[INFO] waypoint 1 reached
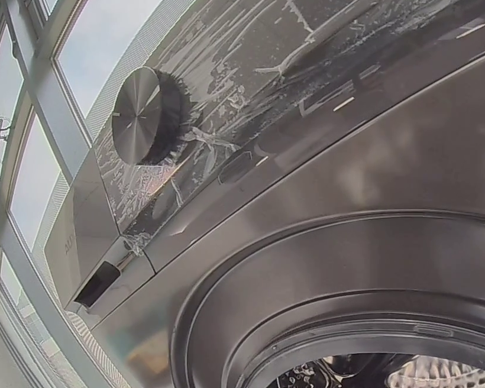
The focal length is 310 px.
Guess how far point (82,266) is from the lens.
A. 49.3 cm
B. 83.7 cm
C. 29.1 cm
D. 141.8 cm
C. 29.1 cm
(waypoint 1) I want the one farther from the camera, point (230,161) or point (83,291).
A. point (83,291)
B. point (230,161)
A. point (83,291)
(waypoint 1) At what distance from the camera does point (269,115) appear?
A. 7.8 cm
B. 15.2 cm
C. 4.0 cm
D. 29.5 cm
B. 15.2 cm
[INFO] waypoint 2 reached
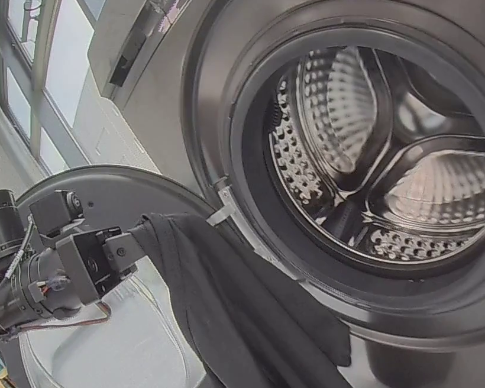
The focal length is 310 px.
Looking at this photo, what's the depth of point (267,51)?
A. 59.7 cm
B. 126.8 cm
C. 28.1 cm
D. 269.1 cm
C. 28.1 cm
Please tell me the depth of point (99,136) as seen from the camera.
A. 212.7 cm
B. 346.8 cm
A. 212.7 cm
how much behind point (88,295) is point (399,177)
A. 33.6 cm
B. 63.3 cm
A. 33.6 cm
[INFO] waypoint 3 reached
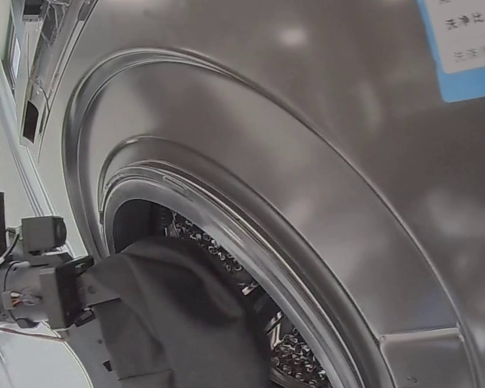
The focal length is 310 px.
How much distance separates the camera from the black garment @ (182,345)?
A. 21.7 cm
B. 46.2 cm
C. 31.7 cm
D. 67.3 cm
A. 21.7 cm
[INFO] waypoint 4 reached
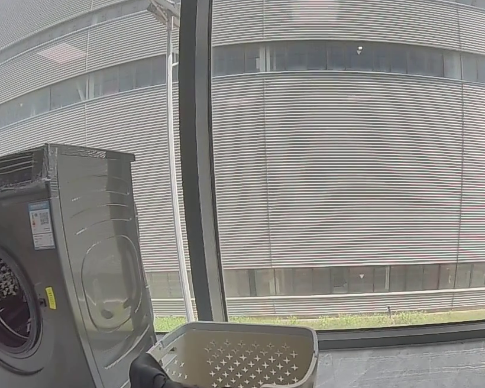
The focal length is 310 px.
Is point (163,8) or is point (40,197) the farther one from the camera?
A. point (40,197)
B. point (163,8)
B. point (163,8)
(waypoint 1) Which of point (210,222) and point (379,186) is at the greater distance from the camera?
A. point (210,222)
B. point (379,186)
A. point (210,222)
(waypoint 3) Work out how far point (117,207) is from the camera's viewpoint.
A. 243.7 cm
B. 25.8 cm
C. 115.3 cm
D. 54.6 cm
B. 25.8 cm
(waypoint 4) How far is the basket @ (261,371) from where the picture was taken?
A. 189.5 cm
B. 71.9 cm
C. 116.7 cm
B. 71.9 cm
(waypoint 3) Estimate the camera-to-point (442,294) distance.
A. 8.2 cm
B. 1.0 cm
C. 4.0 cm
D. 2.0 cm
A. 8.2 cm
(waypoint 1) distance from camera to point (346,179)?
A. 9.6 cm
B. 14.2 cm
B. 14.2 cm
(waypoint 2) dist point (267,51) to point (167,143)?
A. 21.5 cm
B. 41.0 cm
A. 21.5 cm
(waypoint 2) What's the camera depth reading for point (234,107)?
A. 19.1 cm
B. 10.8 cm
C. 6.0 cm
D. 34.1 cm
D. 34.1 cm
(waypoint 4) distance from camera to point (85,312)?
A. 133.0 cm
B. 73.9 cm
B. 73.9 cm
